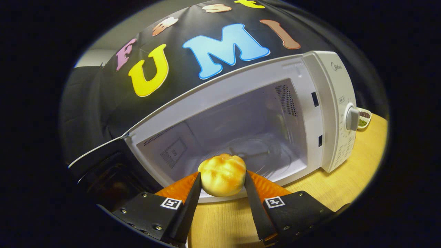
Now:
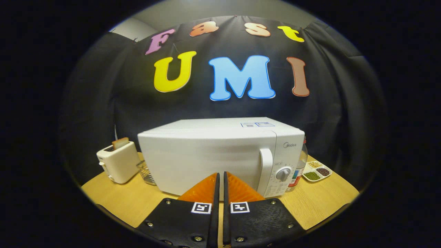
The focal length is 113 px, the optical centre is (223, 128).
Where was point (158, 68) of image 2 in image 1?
[133, 76]
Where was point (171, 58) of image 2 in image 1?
[142, 61]
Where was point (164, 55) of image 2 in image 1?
[134, 62]
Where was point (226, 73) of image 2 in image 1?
[206, 48]
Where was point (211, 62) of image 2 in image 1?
[185, 45]
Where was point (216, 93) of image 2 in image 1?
[205, 70]
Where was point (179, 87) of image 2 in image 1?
[162, 81]
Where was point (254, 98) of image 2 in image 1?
[249, 60]
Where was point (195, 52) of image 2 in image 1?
[164, 44]
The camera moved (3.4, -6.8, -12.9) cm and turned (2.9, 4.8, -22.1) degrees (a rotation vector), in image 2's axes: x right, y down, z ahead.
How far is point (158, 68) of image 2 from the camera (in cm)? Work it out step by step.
Match in image 1: (133, 76)
Lens distortion: too large to triangulate
Estimated depth ≈ 54.7 cm
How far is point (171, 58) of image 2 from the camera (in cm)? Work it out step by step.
Match in image 1: (142, 61)
Lens distortion: too large to triangulate
Estimated depth ≈ 53.3 cm
